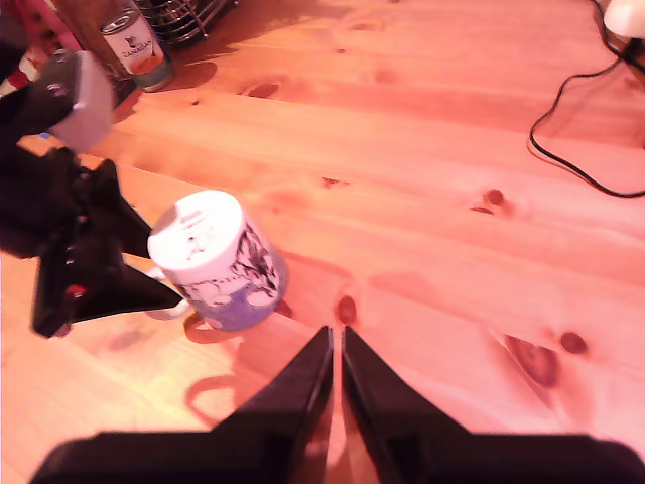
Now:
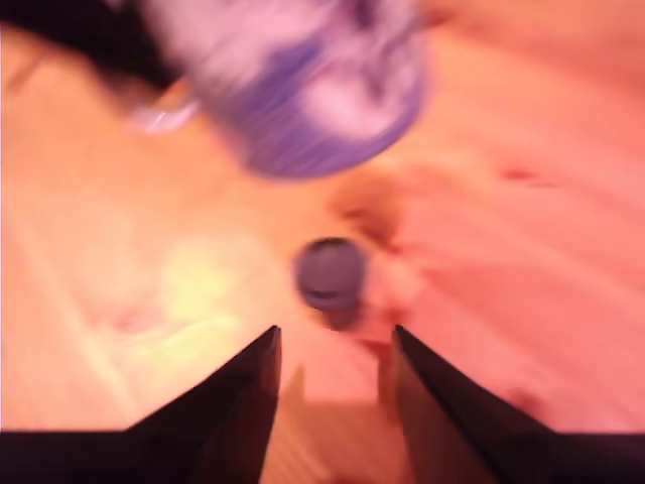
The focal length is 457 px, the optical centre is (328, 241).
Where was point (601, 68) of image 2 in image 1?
[378, 97]
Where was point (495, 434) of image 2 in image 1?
on the gripper
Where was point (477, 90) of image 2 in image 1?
[307, 132]
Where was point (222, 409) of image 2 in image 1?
on the gripper
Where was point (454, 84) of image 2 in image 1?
[292, 131]
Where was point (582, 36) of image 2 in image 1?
[365, 78]
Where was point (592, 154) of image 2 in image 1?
[377, 156]
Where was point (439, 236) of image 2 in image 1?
[299, 230]
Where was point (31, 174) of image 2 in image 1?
[15, 275]
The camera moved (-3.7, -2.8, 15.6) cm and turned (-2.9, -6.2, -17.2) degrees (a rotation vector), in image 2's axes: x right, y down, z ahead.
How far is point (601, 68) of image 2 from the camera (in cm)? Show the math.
In image 1: (378, 97)
Lens distortion: small
Corrected for the turn = (378, 97) rotated by (2.9, 6.2, 17.2) degrees = (475, 98)
Parallax in x = 475 - 601 = -126 px
Pixels from centre = 475 - 328 = 147 px
Depth = (focal length × move right - pixels from centre × move ahead) / parallax = (457 × (-3.7) - 147 × 15.6) / (-126) = (-1690.9 - 2293.2) / (-126) = -3984.1 / (-126) = 31.6 cm
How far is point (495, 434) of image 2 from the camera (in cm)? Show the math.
In image 1: it moves with the camera, so can't triangulate
Depth by eye ≈ 7.7 cm
